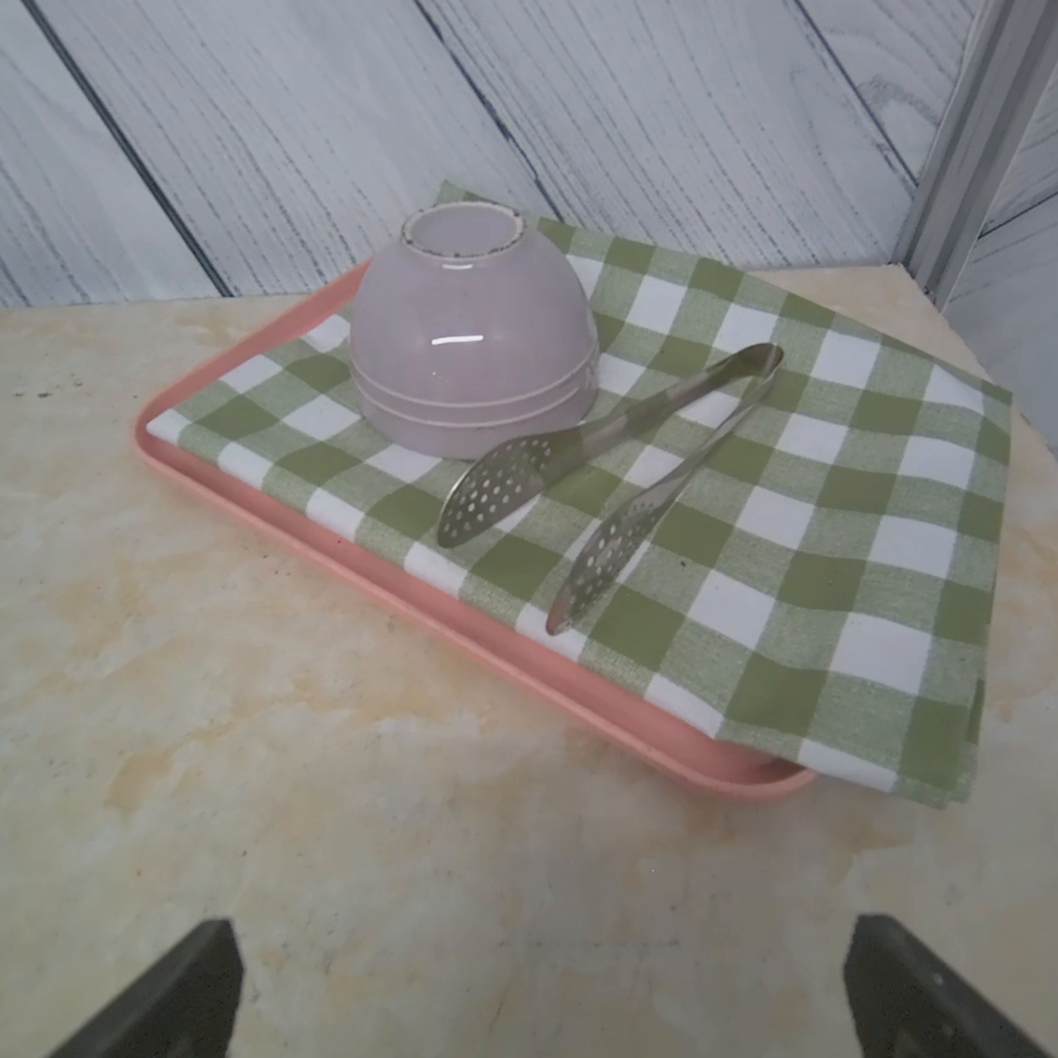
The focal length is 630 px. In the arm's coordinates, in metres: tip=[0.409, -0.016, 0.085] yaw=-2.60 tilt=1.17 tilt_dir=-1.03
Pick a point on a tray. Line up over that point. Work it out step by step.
Tray: pixel (344, 561)
Going straight down, the gripper lands at: (559, 1002)
Error right in the picture ≈ -0.078 m
Error up in the picture ≈ 0.125 m
Picture right, in the arm's axes = (cos(yaw), sin(yaw)) = (cos(-2.60), sin(-2.60)) = (-0.857, -0.516)
Picture up, in the arm's axes = (-sin(yaw), cos(yaw)) = (0.516, -0.857)
Move = error right × picture right + error up × picture up = -0.078 × (-0.857, -0.516) + 0.125 × (0.516, -0.857) = (0.131, -0.067) m
Target = tip + move = (0.409, -0.016) + (0.131, -0.067) = (0.540, -0.083) m
Length of the move = √(0.131² + (-0.067)²) = 0.147 m
Lined up to begin with (within 0.02 m)? 0.147 ≥ 0.02, so no
